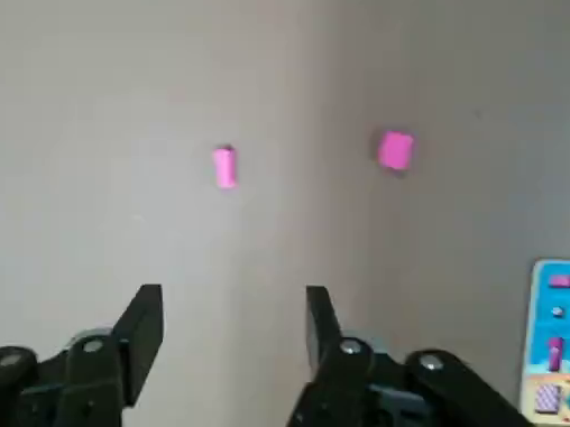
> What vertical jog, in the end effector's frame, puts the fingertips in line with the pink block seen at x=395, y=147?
34 mm up.
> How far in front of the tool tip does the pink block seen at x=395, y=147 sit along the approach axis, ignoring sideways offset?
About 260 mm.
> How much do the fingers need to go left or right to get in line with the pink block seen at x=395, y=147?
131 mm to the right.
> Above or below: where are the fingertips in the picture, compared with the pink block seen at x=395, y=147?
Below.
